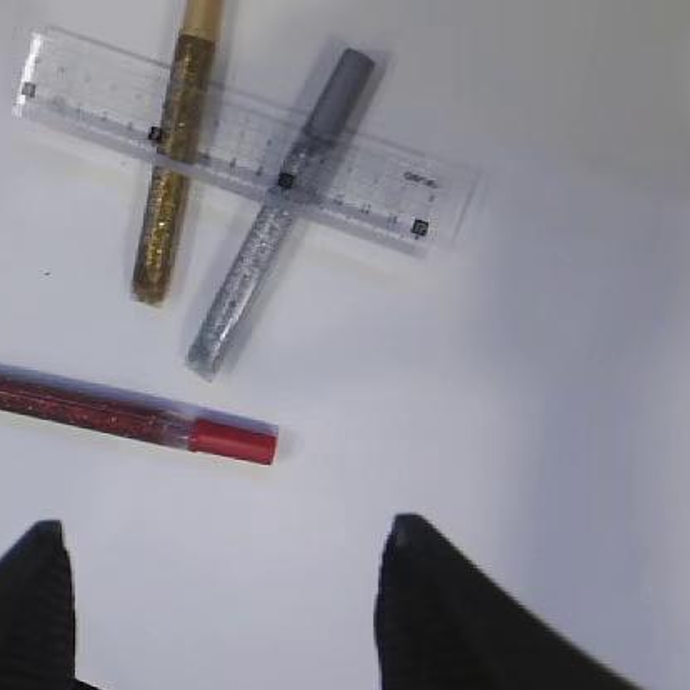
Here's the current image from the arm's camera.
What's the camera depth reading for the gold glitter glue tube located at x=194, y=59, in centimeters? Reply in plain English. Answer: It's roughly 29.5 centimeters from the lens.
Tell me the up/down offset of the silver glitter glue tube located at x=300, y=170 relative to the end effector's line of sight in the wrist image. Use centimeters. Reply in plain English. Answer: Around 1.5 centimeters up, I think.
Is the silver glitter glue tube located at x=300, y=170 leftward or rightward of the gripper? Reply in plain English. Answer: It's right for the silver glitter glue tube located at x=300, y=170.
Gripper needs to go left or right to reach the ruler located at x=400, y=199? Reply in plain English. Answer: Right, that's it.
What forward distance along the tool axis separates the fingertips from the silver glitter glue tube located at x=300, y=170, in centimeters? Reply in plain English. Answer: Something like 20.0 centimeters.
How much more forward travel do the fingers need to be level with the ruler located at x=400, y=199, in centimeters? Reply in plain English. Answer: Roughly 19.8 centimeters.
